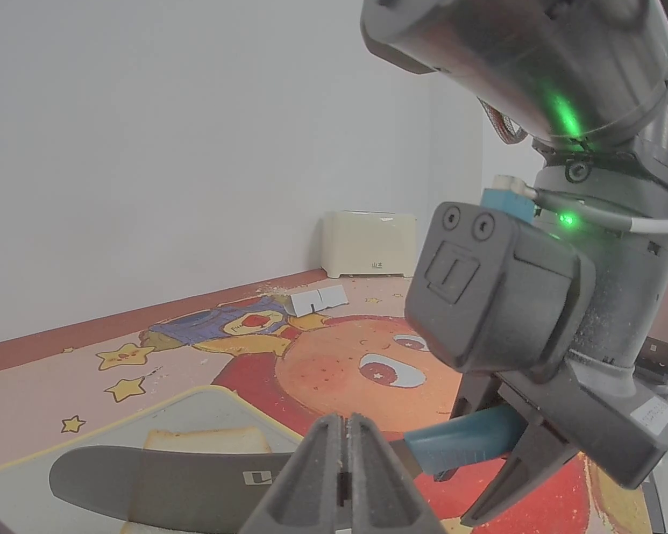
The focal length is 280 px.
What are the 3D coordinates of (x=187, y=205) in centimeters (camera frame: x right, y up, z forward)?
(-25.6, 10.9, 45.0)

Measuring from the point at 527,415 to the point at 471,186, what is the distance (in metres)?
1.383

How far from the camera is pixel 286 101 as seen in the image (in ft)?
1.985

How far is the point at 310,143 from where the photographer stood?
686 millimetres

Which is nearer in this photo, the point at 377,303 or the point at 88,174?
the point at 88,174

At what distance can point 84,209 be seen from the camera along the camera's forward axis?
31.2cm

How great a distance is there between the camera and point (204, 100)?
0.441m

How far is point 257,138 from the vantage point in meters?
0.555

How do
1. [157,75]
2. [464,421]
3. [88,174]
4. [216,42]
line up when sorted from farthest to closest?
1. [216,42]
2. [157,75]
3. [88,174]
4. [464,421]

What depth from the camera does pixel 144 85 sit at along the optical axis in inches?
13.69

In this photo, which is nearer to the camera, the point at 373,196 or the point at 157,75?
the point at 157,75

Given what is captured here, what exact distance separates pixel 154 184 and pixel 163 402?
13.96 inches

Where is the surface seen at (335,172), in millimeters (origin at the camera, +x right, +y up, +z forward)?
(5, 272, 783)

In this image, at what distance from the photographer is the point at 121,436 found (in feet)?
0.471

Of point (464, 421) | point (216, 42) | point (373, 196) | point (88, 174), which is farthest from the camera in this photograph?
point (373, 196)

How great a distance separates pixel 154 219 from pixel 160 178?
0.068 meters

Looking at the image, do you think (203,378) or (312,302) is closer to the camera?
(203,378)

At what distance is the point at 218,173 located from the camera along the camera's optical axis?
49.3 centimetres

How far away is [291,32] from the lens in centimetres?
57.1

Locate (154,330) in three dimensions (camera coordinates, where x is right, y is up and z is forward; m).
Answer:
(-0.238, -0.083, 0.326)

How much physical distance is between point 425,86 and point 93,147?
1.478 m

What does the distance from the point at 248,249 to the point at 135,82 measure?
37.6 cm

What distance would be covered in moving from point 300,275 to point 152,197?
38.6 centimetres
